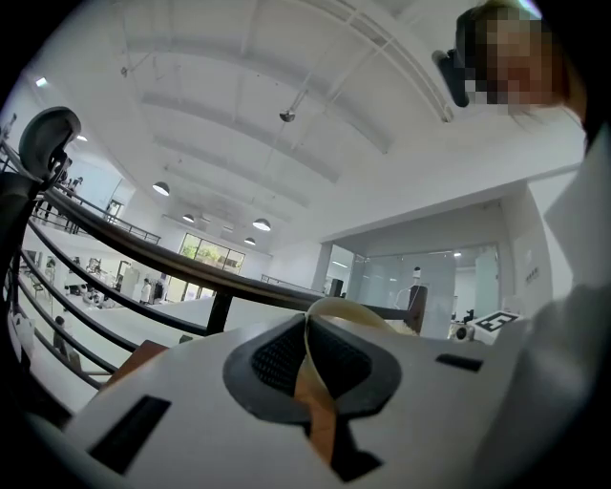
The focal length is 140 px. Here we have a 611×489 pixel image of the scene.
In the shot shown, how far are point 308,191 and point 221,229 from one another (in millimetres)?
4330

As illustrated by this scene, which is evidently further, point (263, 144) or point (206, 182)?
point (206, 182)

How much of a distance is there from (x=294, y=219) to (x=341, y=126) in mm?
3993

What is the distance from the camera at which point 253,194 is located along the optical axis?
498.1 centimetres

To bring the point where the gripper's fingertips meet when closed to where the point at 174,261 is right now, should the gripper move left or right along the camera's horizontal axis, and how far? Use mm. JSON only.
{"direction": "left", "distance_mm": 449}

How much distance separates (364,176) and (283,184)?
259.3 centimetres

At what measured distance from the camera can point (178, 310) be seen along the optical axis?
4.580 feet

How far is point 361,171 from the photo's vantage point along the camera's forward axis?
280.4cm

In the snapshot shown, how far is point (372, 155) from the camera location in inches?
100.78

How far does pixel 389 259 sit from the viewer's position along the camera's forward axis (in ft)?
12.404

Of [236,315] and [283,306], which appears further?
[236,315]

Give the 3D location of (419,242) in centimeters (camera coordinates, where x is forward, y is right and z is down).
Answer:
(292.9, 280.2, -4.7)

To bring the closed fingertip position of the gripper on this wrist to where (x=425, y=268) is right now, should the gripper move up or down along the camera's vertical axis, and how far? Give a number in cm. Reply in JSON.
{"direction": "down", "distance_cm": 52.8}

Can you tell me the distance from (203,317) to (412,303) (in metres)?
2.440

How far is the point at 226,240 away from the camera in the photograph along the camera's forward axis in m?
6.351

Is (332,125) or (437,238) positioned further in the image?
(437,238)

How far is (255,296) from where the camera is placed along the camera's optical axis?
1.662 feet

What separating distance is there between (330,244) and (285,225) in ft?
9.619

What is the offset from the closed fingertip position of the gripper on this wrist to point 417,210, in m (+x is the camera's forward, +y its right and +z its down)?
(1.397, 1.424, -0.475)

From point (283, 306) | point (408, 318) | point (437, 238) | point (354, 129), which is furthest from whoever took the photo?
point (437, 238)

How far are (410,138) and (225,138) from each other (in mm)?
4036

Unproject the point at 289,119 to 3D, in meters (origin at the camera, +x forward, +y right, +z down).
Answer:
(1.547, -0.184, -1.644)

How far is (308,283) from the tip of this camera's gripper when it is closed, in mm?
3721

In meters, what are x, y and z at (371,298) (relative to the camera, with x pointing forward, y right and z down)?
(3.841, 1.999, 1.600)

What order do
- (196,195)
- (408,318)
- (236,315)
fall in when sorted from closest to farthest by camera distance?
(408,318) < (236,315) < (196,195)

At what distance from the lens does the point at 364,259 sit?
4584 mm

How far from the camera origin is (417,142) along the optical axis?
1.621 metres
